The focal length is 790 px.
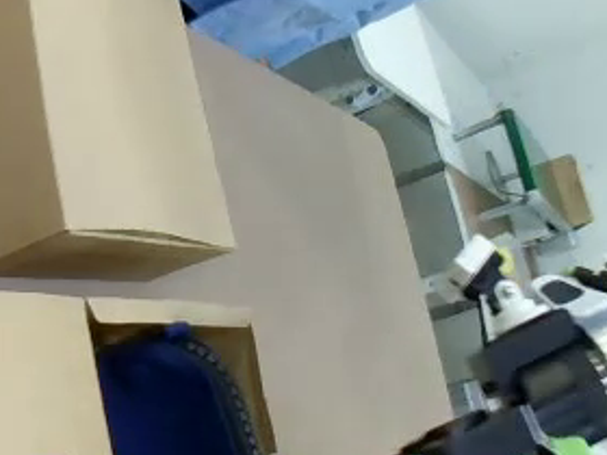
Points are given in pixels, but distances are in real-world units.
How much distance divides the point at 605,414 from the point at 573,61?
3.25m

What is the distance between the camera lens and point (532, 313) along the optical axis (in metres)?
0.48

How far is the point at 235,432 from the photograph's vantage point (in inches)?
17.72

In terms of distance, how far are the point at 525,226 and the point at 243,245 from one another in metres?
1.83

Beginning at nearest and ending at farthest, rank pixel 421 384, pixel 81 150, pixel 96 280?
pixel 81 150 < pixel 96 280 < pixel 421 384

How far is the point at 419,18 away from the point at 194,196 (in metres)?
1.57

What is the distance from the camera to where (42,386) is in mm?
363

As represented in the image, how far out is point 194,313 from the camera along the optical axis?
50.0cm

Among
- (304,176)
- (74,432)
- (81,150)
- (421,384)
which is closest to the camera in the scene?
(74,432)

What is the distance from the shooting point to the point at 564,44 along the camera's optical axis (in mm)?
3421

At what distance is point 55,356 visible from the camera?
37.8 centimetres

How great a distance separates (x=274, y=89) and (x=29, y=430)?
2.170 ft

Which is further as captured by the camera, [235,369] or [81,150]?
[235,369]

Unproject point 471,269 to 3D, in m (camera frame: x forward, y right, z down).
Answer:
(0.499, 0.108, 0.027)

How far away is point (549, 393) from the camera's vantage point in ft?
1.47

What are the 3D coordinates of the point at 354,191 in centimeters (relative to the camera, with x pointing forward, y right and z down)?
(107.8, 7.0, -4.9)

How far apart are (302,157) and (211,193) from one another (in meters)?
0.41

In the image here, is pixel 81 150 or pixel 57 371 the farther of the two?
pixel 81 150

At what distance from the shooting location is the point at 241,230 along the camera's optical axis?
0.77 m

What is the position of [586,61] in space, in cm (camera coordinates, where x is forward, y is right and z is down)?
(336.6, 128.3, -75.9)

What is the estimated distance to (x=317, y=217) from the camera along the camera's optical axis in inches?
37.13

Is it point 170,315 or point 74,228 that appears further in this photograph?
point 170,315

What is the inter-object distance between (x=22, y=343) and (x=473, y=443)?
0.871 ft
